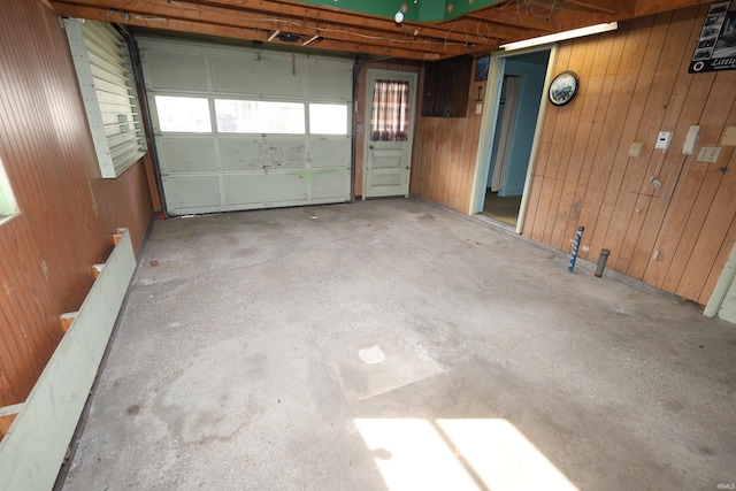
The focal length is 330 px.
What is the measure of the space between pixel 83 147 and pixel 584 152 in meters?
4.62

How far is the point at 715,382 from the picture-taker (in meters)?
2.07

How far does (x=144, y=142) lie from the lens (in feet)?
14.9

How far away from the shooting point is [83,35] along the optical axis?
98.4 inches

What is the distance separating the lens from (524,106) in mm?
6520

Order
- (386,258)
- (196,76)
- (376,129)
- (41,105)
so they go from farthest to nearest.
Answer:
(376,129), (196,76), (386,258), (41,105)

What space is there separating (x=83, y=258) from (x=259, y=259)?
166cm

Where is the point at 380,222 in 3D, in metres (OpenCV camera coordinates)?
(0.19, -0.36, 5.14)

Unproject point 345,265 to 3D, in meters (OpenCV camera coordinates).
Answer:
(-0.25, 0.21, 3.60)

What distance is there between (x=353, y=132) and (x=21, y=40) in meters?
4.51

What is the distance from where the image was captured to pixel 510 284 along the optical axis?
3.28m

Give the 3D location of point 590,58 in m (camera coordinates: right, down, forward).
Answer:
(2.32, -1.95, 3.43)

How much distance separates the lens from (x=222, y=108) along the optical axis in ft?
16.1

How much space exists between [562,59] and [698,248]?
2.37 meters

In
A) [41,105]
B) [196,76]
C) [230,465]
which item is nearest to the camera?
[230,465]

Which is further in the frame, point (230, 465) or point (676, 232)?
point (676, 232)

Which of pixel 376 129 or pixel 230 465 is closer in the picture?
pixel 230 465

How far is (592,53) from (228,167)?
4.90 metres

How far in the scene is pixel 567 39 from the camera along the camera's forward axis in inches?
142

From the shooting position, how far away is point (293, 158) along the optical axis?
555 cm

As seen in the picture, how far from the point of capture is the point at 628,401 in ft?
6.30

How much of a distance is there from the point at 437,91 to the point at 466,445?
5471 millimetres

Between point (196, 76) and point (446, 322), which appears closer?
point (446, 322)
